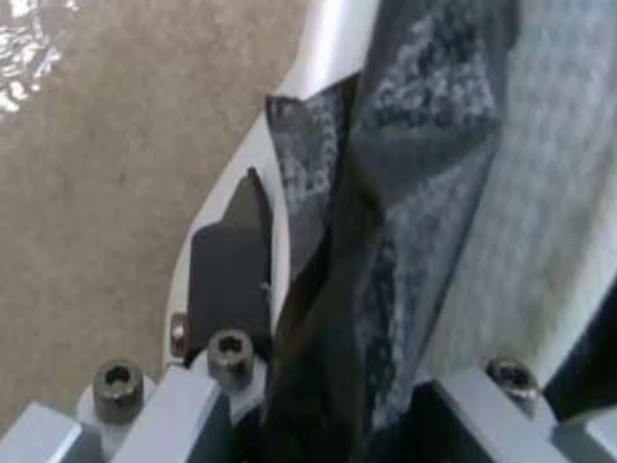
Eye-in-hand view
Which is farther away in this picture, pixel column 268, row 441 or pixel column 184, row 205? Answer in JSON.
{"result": "pixel column 184, row 205"}
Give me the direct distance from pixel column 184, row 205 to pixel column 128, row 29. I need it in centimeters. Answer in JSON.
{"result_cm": 9.4}
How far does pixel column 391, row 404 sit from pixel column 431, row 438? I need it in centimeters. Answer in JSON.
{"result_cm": 1.0}
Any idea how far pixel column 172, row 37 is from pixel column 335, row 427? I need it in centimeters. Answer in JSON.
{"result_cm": 31.0}
